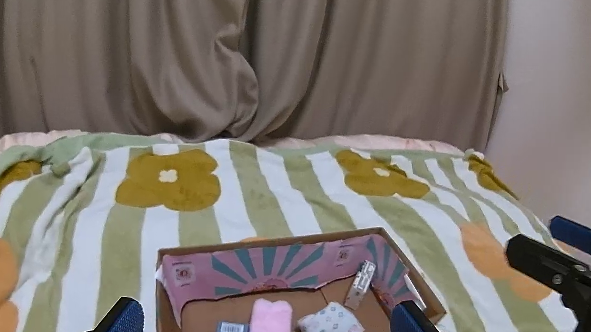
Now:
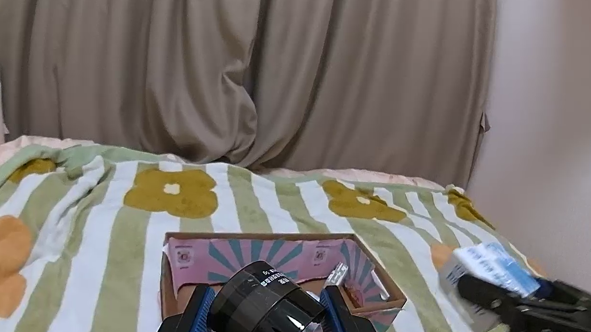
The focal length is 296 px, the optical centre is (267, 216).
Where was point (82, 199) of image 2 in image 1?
[69, 202]
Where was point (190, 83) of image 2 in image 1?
[179, 54]
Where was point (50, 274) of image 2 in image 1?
[41, 299]
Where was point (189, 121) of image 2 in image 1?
[182, 97]
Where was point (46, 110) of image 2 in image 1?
[27, 104]
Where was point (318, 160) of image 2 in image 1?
[328, 127]
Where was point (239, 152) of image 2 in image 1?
[241, 125]
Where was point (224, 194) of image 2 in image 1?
[227, 177]
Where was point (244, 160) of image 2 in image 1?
[247, 133]
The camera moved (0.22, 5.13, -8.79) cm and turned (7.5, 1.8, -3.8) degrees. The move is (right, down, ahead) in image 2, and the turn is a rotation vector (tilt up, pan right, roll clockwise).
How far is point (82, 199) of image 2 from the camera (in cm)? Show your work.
Same point in image 1: (69, 202)
Lens distortion: too large to triangulate
Estimated depth ≈ 59.5 cm
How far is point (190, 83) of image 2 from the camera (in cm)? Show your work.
Same point in image 1: (179, 54)
Lens distortion: too large to triangulate
Estimated depth ≈ 88.8 cm
